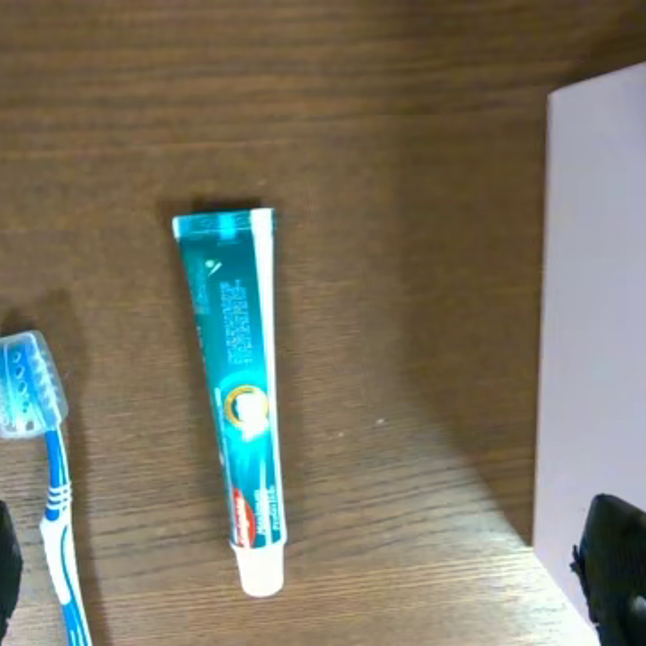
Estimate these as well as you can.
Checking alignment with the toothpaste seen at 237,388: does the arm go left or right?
Left.
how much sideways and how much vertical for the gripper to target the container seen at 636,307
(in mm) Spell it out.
Right by ninety-seven millimetres / up by two millimetres.
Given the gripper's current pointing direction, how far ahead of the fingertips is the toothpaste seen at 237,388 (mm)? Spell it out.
One hundred six millimetres.
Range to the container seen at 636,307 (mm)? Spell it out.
One hundred sixty-eight millimetres.
